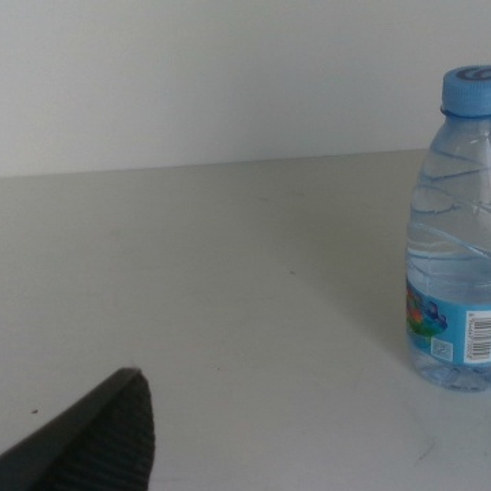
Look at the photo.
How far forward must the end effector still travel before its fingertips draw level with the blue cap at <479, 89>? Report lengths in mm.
around 170 millimeters
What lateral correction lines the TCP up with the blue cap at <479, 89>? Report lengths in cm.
6.6 centimeters right
